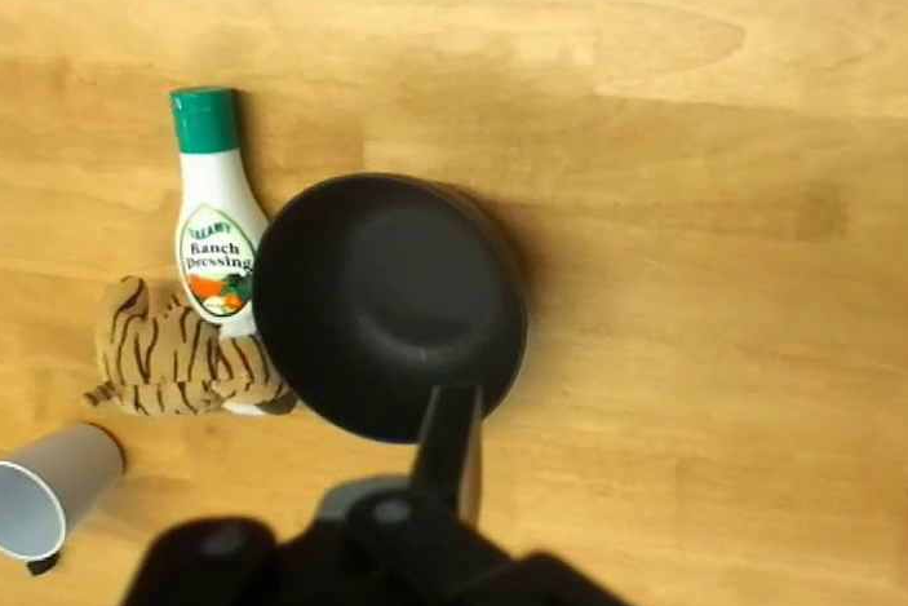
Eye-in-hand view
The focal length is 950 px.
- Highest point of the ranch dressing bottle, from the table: 4.7 centimeters
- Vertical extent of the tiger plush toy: 9.1 centimeters
